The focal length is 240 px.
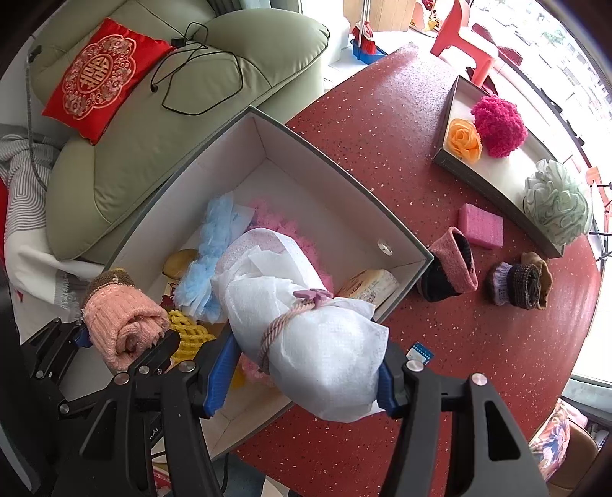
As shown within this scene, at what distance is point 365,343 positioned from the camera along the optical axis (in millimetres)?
80

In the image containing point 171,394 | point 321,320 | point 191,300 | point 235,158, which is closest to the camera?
point 171,394

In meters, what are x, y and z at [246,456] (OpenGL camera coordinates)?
(-0.071, -0.261, -0.228)

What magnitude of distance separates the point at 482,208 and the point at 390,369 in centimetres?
29.5

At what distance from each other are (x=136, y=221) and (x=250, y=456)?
0.310m

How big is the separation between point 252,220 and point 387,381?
0.194 meters

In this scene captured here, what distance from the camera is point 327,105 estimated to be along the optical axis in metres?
0.273

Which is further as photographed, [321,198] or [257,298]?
[321,198]

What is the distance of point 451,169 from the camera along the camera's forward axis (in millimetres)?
242

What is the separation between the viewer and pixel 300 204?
255mm

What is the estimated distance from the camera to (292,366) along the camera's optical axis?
76 millimetres

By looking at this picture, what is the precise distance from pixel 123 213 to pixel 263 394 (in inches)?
20.65

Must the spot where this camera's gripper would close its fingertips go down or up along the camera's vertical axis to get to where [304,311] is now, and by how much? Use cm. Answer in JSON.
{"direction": "up", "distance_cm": 1.8}

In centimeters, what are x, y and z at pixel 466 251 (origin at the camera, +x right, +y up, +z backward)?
(16.1, 1.0, -18.7)

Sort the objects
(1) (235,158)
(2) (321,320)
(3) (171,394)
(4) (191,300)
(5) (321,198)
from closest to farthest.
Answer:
(3) (171,394) → (2) (321,320) → (4) (191,300) → (1) (235,158) → (5) (321,198)

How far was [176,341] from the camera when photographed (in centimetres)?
14.7

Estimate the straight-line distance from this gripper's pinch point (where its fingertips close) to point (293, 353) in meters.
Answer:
0.052

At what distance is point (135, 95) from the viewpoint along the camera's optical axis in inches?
16.39

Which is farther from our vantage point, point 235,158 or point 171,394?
point 235,158

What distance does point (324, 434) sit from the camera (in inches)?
8.97

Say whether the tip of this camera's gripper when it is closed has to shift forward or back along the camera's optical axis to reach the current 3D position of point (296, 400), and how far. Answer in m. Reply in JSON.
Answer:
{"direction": "back", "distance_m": 0.049}

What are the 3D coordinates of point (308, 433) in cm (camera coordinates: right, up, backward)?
(1.1, -20.9, -22.9)

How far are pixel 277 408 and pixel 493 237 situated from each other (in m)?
0.303

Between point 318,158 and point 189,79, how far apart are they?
0.484 m

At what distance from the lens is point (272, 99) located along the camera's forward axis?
49.1 cm

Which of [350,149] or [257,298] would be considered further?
[350,149]

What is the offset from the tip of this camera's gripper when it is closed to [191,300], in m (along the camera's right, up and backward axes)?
(-0.091, 0.004, -0.049)
